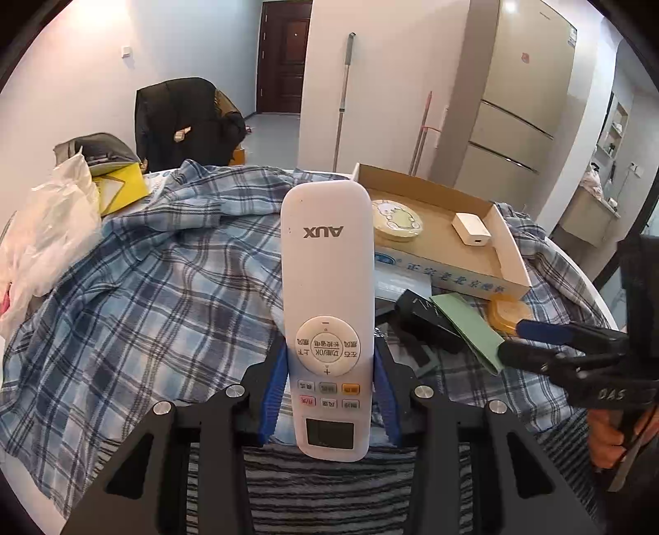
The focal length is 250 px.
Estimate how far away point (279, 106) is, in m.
3.40
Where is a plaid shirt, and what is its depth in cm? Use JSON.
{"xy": [144, 288], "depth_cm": 21.5}
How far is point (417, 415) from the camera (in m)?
0.07
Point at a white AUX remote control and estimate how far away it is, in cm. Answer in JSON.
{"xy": [328, 288], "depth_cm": 10.4}
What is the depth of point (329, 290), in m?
0.10
